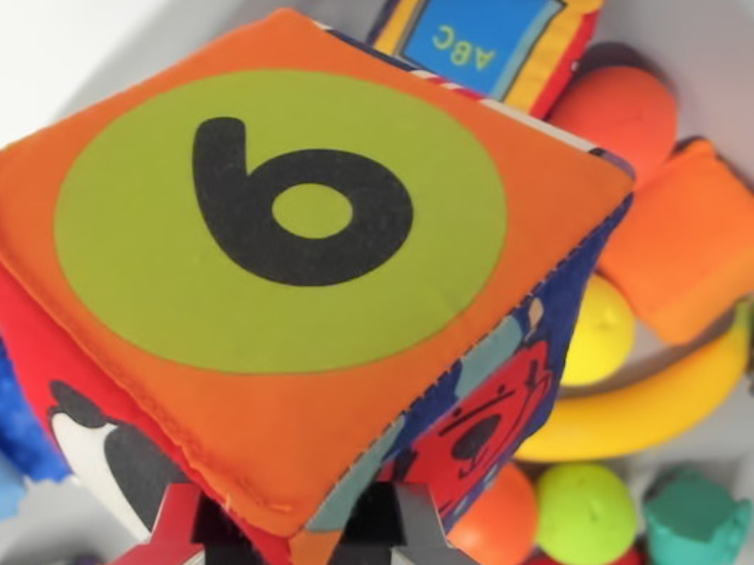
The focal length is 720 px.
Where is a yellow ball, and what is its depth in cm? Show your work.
Location: (605, 323)
Edge pixels: (591, 382), (616, 289)
Span in the image = √((616 - 591)² + (382 - 289)²) = 96 px
True span ≈ 5.0 cm
Distance = focal length × true span / span in the image = 720 × 5.0 / 96 = 37.5 cm
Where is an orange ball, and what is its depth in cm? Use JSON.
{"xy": [494, 534], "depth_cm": 40.1}
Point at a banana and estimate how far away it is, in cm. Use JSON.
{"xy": [628, 419], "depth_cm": 41.6}
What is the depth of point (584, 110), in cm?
34.8
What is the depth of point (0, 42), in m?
0.380
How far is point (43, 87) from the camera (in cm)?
38.7
